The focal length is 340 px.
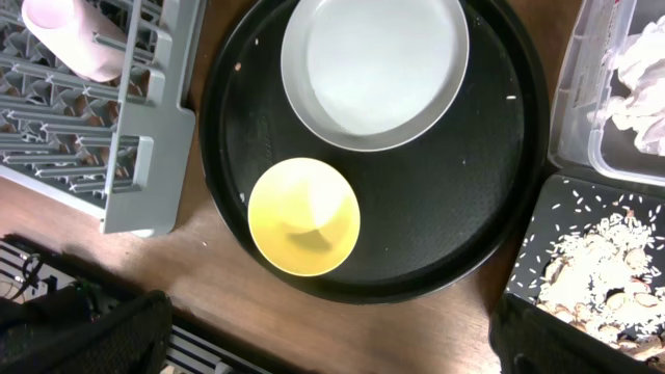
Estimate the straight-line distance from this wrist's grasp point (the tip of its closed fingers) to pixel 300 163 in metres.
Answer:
0.26

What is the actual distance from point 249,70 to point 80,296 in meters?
0.38

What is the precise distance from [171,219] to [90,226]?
0.16 meters

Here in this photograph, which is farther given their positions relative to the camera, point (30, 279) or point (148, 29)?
point (30, 279)

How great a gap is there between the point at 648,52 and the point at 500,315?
301 mm

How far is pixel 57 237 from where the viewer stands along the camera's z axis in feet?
1.69

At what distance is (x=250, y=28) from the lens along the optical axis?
385 millimetres

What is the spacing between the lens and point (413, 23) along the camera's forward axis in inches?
13.35

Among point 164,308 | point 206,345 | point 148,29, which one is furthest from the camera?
point 206,345

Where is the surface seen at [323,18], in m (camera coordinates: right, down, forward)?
(-0.006, -0.182, 0.364)

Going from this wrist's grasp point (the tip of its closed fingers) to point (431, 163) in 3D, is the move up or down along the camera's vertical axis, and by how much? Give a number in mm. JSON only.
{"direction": "up", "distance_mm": 58}

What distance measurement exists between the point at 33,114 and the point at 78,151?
6.8cm

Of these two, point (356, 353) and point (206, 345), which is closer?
point (356, 353)

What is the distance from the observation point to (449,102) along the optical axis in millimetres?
331

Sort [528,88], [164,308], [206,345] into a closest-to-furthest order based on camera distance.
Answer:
[164,308] → [528,88] → [206,345]

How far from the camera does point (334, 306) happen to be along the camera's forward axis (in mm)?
396

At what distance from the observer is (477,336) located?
0.35 m

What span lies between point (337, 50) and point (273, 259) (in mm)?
232

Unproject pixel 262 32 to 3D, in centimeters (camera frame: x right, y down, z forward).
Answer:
(-7.7, -17.6, 38.7)

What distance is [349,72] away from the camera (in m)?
0.36

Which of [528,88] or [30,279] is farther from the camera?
[30,279]

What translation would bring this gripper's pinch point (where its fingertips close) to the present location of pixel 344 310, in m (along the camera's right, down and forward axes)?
(0.018, 0.110, 0.298)

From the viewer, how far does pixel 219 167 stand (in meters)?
0.41

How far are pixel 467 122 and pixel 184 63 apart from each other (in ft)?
1.02

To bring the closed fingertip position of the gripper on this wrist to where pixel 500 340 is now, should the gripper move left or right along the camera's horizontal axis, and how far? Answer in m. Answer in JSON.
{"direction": "right", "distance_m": 0.046}

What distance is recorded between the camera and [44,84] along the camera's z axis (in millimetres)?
471

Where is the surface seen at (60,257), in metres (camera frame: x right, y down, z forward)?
(-0.416, 0.110, 0.517)
